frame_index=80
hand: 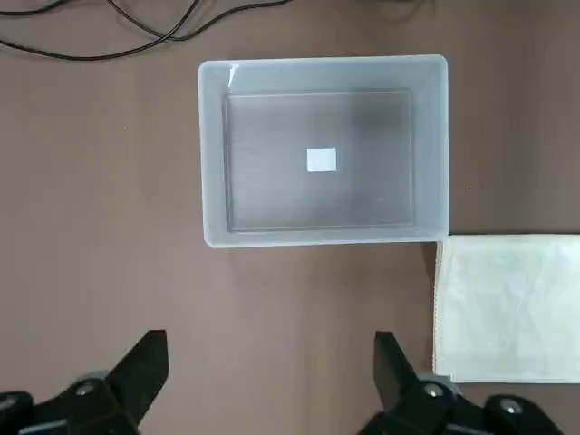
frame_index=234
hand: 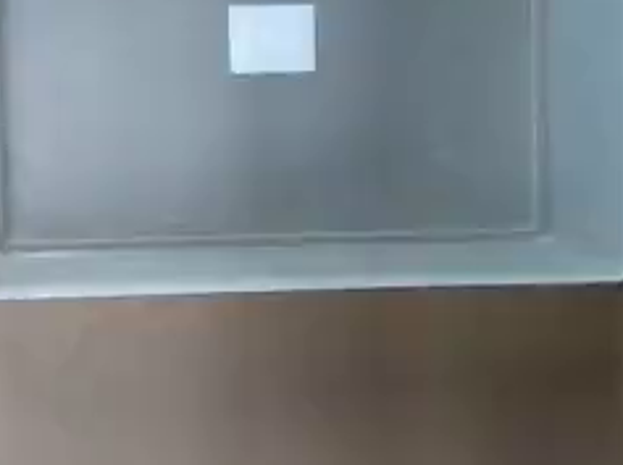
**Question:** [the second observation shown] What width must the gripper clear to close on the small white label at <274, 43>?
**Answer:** 47 mm, roughly.

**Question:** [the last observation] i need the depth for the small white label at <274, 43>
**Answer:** Somewhere near 549 mm.

